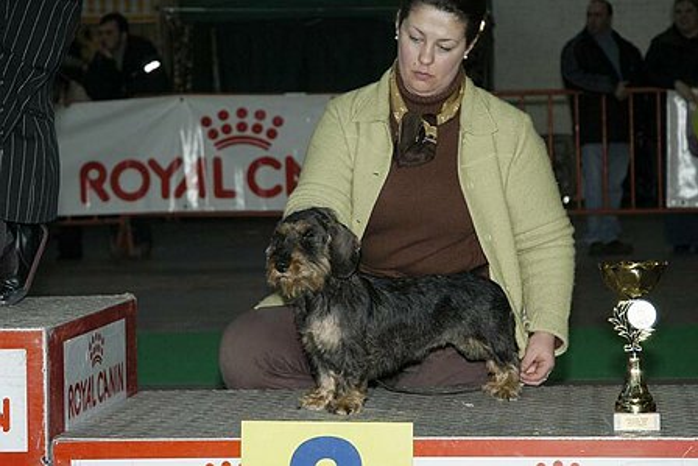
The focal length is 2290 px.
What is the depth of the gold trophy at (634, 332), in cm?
411.3
